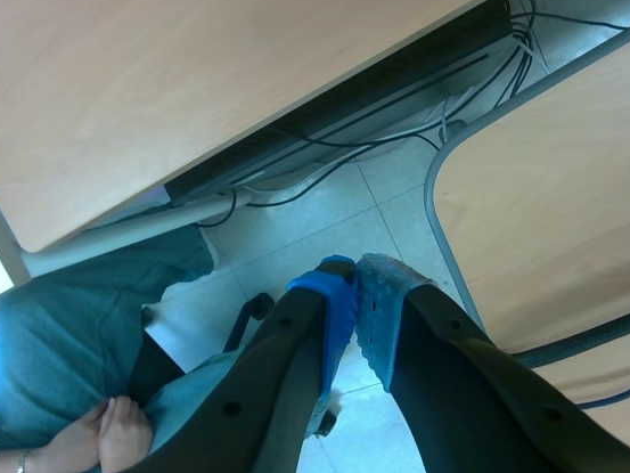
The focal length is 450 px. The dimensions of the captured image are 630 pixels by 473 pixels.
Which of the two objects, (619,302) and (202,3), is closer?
(619,302)

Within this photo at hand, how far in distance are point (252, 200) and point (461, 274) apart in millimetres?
873

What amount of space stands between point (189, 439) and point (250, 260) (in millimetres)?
1165

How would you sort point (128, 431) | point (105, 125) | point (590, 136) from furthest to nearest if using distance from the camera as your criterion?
point (128, 431), point (105, 125), point (590, 136)

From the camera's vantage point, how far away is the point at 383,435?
4.018 ft

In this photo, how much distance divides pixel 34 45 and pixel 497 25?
469 millimetres

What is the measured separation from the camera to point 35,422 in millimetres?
786

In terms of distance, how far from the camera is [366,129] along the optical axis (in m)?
0.71

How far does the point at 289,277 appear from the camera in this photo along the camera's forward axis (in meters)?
1.19

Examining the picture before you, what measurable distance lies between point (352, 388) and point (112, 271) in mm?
697

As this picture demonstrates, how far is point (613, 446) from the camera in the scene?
60 millimetres

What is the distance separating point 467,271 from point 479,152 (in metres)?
0.09

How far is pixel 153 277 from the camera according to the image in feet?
3.39

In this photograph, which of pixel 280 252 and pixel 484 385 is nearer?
pixel 484 385

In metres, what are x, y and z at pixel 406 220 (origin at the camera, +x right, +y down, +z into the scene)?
(0.221, -0.038, 1.091)

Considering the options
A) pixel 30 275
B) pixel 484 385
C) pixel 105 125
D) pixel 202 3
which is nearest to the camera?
pixel 484 385

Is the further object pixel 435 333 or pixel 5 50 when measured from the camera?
pixel 5 50

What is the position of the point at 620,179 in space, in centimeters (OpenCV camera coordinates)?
(21.8, -4.1, 31.9)

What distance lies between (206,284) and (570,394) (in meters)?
1.05

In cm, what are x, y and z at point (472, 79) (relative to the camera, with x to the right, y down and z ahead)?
(26.7, -26.7, 77.0)

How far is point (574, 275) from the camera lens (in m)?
0.34

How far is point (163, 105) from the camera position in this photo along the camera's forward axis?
0.42 m

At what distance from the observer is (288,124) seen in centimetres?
54.1
